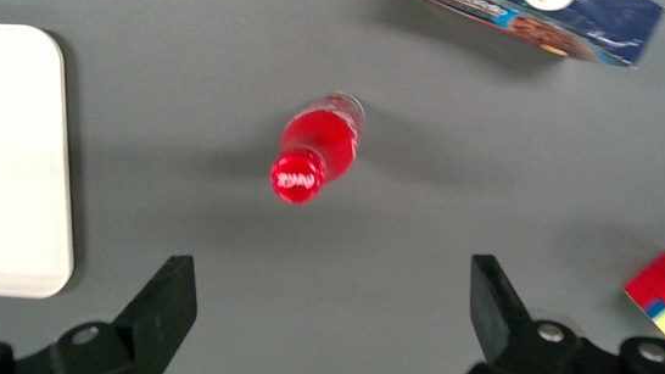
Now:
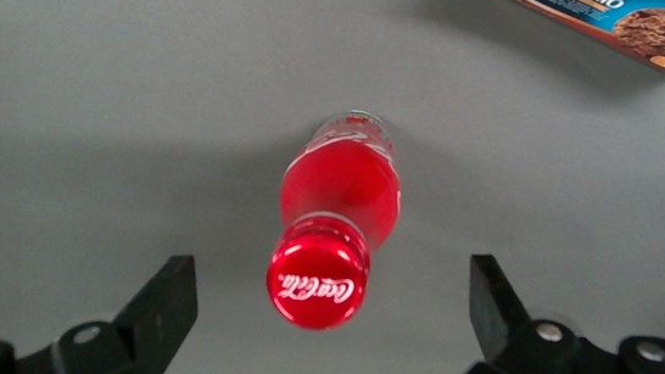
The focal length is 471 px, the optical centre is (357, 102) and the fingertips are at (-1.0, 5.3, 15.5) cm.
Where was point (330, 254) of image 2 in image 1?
[304, 164]
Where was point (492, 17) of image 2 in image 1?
[431, 21]
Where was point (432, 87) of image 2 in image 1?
[390, 72]
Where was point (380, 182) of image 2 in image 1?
[338, 134]
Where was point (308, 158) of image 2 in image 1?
[296, 122]
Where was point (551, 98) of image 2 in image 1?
[475, 77]
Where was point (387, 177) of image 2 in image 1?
[347, 132]
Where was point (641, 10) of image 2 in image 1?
[518, 16]
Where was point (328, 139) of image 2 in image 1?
[309, 109]
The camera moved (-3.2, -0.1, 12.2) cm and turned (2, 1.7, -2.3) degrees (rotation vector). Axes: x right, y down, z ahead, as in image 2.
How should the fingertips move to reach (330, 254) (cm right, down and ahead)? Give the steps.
In image 1: (304, 164)
Lens distortion: small
Corrected for the turn = (304, 164) rotated by (-2, -1.7, 2.3) degrees = (287, 179)
Parallax in y = 179 - 254 = -75 px
Pixels from centre = 179 - 102 = 77 px
Depth = (focal length * move down - pixels from centre * move ahead) / parallax = (471 * (-0.1) - 77 * 12.2) / (-75) = (-47.1 - 939.4) / (-75) = -986.5 / (-75) = 13.2 cm
Right of the camera = (x - centre x) * depth / focal length = (330 - 357) * 13.2 / 471 = -0.8 cm
Down from the camera = (y - centre y) * depth / focal length = (254 - 102) * 13.2 / 471 = 4.3 cm
Offset = (right, down, depth) - fingertips = (-0.8, 4.3, 13.2) - (-1.0, 5.3, 15.5) = (0.2, -1.0, -2.3) cm
Would the fingertips close on that exact spot? maybe
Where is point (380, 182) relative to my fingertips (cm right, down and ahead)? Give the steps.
In image 1: (338, 134)
Lens distortion: small
Corrected for the turn = (338, 134) rotated by (-2, -1.7, 2.3) degrees = (322, 150)
Parallax in x = 322 - 380 = -58 px
Pixels from centre = 322 - 357 = -35 px
Depth = (focal length * move right - pixels from centre * move ahead) / parallax = (471 * (-3.2) - (-35) * 12.2) / (-58) = (-1507.2 - (-427)) / (-58) = -1080.2 / (-58) = 18.6 cm
Right of the camera = (x - centre x) * depth / focal length = (380 - 357) * 18.6 / 471 = 0.9 cm
Down from the camera = (y - centre y) * depth / focal length = (182 - 102) * 18.6 / 471 = 3.2 cm
Offset = (right, down, depth) - fingertips = (0.9, 3.2, 18.6) - (-1.0, 5.3, 15.5) = (1.9, -2.1, 3.1) cm
Would the fingertips close on that exact spot? no
